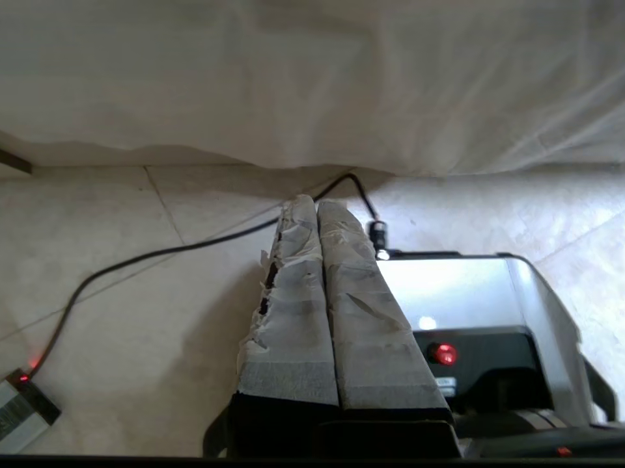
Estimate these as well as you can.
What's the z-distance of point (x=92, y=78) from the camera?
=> Roughly 11.2in
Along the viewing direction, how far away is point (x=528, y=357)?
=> Roughly 22.6in
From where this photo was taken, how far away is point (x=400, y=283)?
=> Roughly 20.8in
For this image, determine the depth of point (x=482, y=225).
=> Roughly 32.4in
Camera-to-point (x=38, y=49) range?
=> Roughly 10.0in
